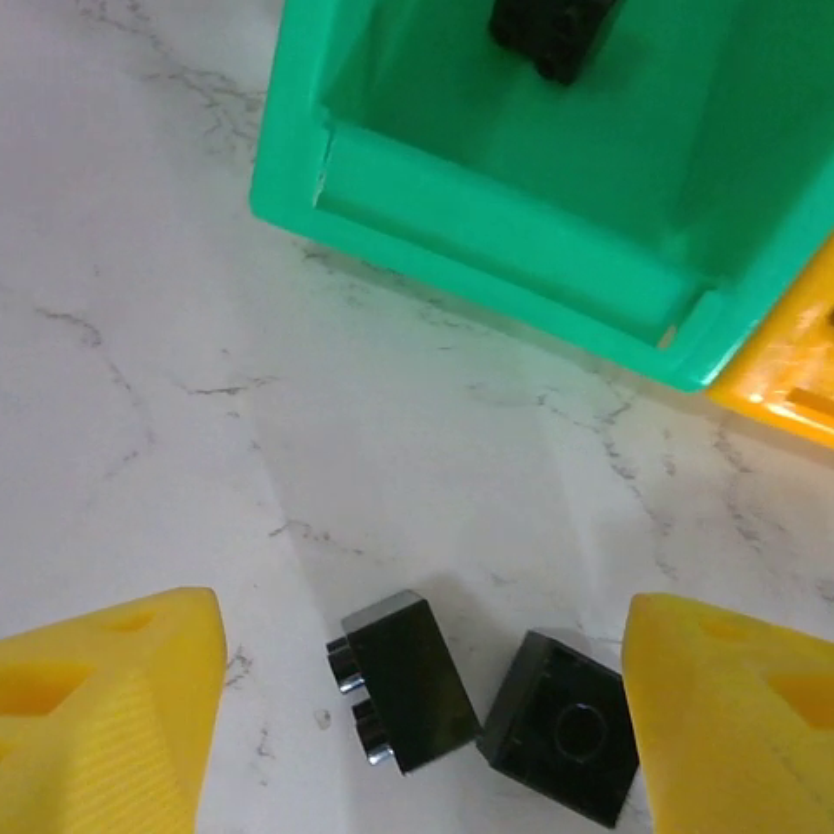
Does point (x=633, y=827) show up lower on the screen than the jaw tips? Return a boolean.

True.

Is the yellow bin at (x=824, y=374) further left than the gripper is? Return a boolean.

false

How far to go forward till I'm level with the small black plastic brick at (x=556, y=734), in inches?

That'd be 1.2 inches.

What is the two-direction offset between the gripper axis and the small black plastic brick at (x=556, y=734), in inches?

Go 1.2 inches right and 2.7 inches down.

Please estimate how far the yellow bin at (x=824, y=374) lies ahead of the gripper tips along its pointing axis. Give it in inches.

I'd say 3.0 inches.

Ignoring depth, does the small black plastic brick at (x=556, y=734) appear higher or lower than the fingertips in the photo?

The small black plastic brick at (x=556, y=734) is lower in the photo.

